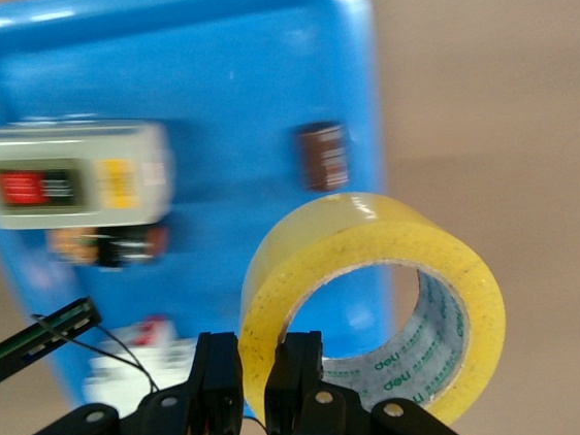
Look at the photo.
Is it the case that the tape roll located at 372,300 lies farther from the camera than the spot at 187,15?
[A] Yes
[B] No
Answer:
A
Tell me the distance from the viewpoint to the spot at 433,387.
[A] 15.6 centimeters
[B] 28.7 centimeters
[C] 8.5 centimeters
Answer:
A
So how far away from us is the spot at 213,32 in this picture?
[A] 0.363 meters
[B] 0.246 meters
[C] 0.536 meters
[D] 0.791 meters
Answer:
B
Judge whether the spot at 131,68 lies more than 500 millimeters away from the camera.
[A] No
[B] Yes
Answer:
A
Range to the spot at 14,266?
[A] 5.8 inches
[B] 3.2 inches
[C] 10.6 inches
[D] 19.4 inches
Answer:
C
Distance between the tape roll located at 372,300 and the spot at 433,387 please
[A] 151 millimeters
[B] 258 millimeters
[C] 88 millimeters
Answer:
A
